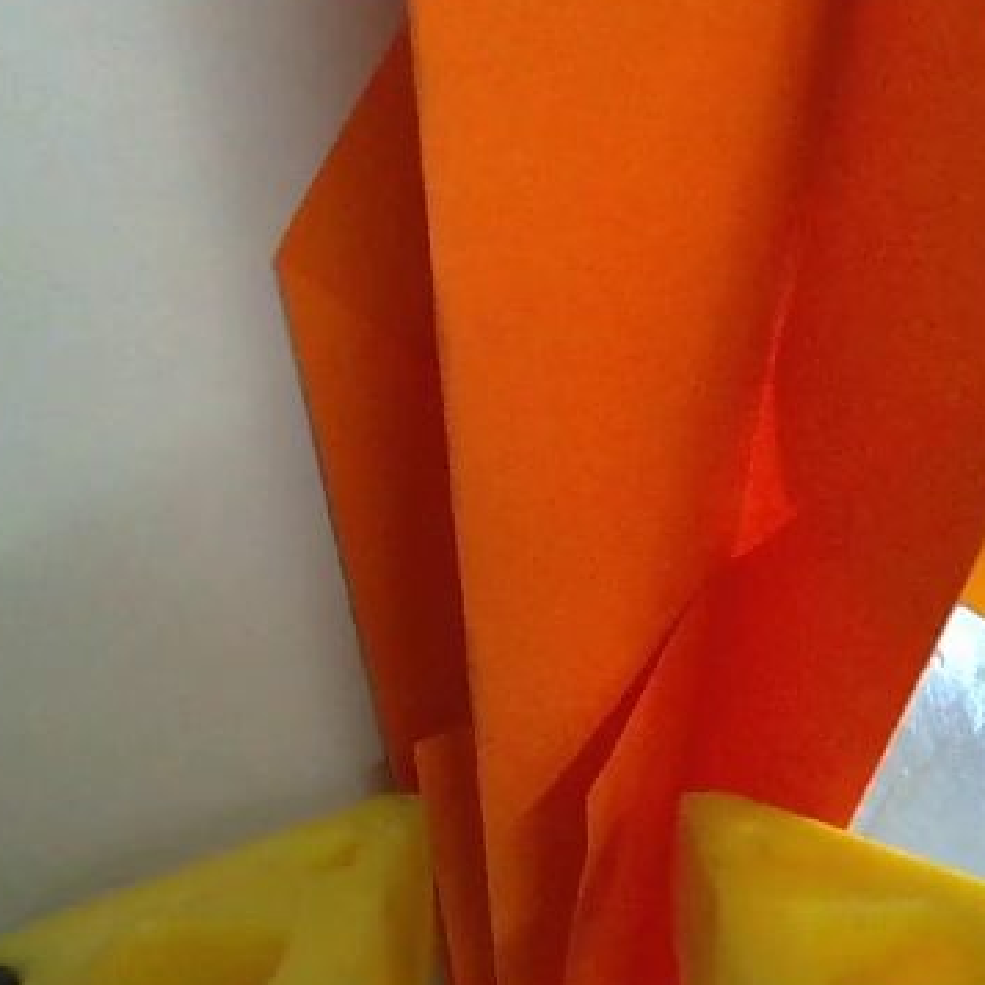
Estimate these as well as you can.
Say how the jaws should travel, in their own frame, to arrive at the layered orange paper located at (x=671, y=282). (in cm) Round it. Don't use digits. One centimetre right, five centimetres up and one centimetre forward
